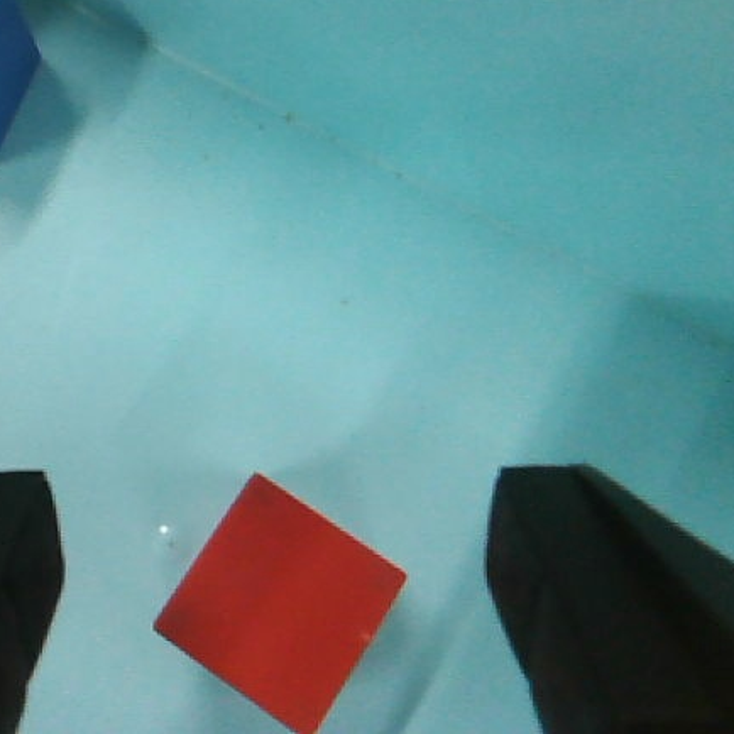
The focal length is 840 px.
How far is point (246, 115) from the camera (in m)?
0.229
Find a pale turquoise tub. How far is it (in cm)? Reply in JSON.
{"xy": [372, 217], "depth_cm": 22.3}
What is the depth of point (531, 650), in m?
0.095
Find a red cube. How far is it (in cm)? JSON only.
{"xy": [279, 606], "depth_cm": 16.1}
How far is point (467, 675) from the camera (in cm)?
19.4
